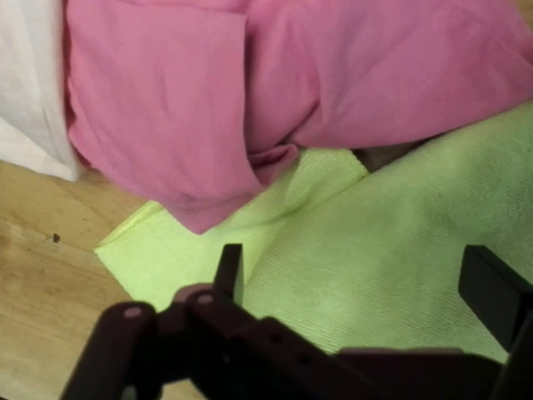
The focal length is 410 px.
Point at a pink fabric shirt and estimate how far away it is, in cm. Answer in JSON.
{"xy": [216, 82], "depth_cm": 15.3}
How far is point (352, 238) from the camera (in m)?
0.19
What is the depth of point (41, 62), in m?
0.17
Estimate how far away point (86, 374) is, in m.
0.09
